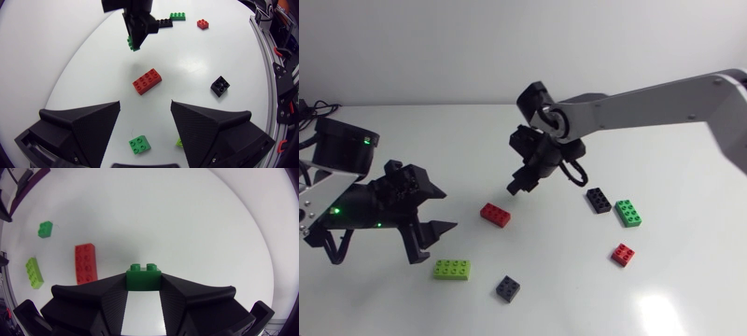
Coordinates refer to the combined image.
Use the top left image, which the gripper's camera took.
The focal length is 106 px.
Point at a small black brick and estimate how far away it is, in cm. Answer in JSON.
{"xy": [219, 86], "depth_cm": 17.8}
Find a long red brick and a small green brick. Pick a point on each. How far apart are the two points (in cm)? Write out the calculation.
Long red brick: at (147, 81), depth ≈ 24.3 cm
Small green brick: at (139, 144), depth ≈ 17.3 cm
Gap in the image plane ≈ 12.0 cm
Depth gap = 24.3 − 17.3 = 7.0 cm
Distance = √(gap in the image plane² + depth gap²) = √(12.0² + 7.0²) = 13.9 cm
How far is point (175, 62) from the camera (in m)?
0.267
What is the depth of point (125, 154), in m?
0.184
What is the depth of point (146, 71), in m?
0.284
